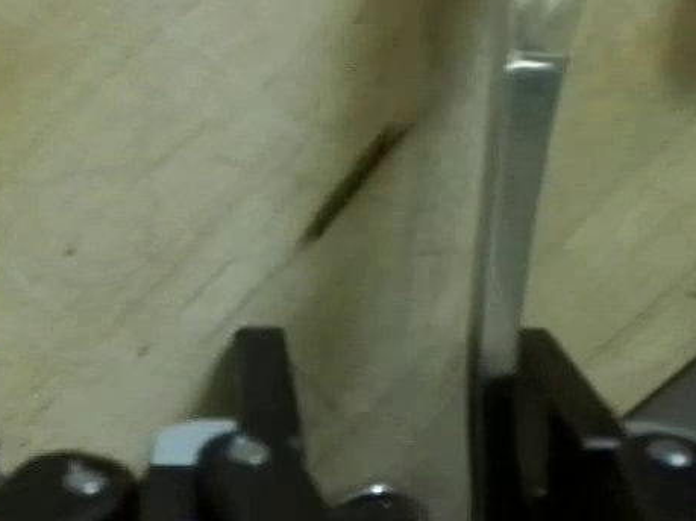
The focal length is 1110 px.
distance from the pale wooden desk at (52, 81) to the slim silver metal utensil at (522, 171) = 2.8 inches
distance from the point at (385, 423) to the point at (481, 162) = 1.8 inches
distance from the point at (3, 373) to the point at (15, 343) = 0.2 inches
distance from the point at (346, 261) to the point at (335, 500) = 1.7 inches
